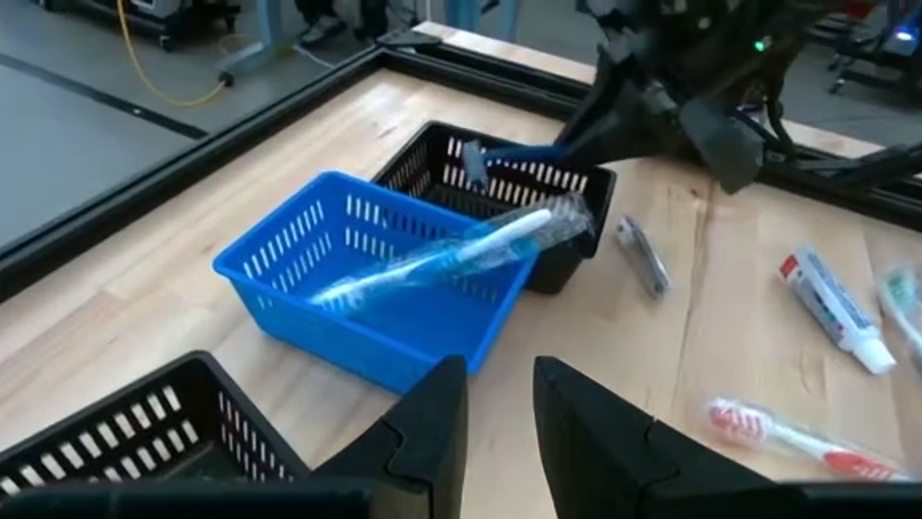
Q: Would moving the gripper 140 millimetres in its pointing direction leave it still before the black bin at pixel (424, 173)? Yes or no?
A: yes
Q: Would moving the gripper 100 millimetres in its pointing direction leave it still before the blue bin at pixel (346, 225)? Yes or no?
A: yes
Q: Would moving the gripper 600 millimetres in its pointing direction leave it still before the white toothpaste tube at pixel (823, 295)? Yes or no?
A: no
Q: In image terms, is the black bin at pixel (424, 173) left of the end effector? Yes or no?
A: yes
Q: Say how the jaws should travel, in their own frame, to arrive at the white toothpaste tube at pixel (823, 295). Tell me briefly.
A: Go 10 inches right, 3 inches down and 10 inches forward.
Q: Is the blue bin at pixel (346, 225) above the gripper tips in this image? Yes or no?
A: Yes.
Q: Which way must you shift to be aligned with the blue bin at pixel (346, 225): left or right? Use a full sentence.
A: Relative to my fingers, the blue bin at pixel (346, 225) is on my left.
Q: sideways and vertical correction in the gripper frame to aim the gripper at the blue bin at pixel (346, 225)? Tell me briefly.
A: Go 3 inches left and 1 inch down.
